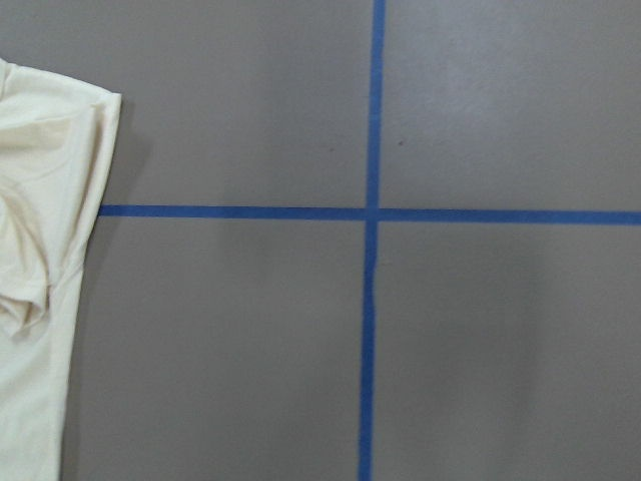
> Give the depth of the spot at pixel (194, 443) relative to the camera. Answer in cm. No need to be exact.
35 cm
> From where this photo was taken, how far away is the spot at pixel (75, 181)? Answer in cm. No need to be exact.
40 cm
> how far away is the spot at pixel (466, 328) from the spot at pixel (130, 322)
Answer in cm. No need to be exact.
26 cm
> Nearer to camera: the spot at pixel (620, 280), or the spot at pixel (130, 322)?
The spot at pixel (620, 280)
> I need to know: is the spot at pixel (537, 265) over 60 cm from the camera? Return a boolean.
False
